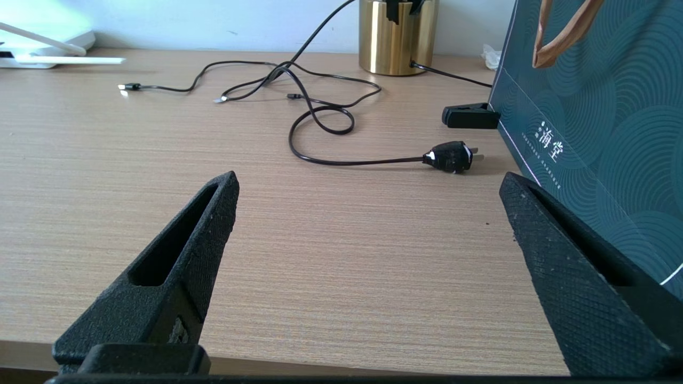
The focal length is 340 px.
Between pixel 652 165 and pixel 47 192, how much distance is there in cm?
43.8

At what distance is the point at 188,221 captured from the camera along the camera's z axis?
9.2cm

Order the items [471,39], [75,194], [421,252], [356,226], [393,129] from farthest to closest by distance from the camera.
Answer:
[471,39], [393,129], [75,194], [356,226], [421,252]

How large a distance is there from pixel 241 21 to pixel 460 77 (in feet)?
1.231

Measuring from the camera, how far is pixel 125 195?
297 mm

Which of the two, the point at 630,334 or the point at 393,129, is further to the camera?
the point at 393,129

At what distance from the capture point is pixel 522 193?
10.5 cm

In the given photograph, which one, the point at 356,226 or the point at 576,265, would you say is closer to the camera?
the point at 576,265

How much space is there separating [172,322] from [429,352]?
0.508 feet

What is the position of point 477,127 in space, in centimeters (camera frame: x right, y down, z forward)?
(15.3, -7.5, 38.5)

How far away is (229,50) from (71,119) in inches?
11.34

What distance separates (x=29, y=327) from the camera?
202mm

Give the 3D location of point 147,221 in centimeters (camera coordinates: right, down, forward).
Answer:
(-15.4, 2.2, 27.2)

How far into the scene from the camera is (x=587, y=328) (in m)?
0.076

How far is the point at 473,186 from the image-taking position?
0.304 meters

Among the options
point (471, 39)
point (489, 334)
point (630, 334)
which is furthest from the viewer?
point (471, 39)

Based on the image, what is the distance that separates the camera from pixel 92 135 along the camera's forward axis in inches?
15.04

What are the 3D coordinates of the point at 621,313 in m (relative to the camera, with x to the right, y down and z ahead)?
(0.055, 0.023, 0.066)

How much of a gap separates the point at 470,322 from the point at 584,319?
0.135 m

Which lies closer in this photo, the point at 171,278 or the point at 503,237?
the point at 171,278

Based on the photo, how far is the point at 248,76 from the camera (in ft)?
1.693

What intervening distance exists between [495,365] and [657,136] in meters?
0.144

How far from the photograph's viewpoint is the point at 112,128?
0.395 m
